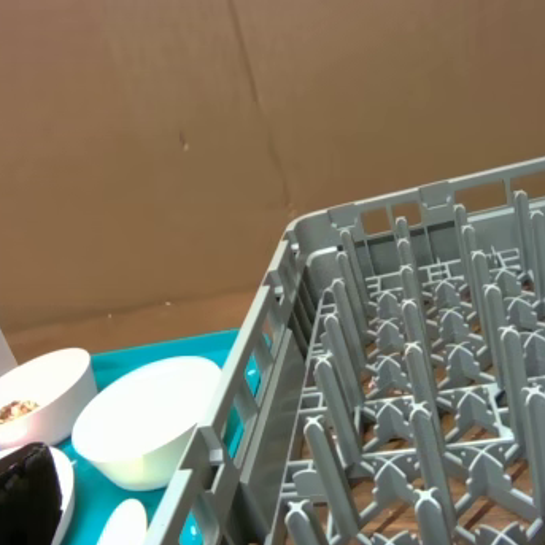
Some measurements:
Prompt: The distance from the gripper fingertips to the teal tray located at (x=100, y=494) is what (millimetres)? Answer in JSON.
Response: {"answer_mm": 353}

